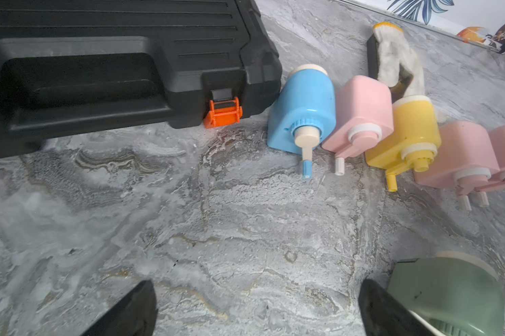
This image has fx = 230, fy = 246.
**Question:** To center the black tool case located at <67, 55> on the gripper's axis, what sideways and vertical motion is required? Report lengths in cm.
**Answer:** Left 15.6 cm and up 7.9 cm

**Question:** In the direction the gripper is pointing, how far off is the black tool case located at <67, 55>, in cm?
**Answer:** Around 14.1 cm

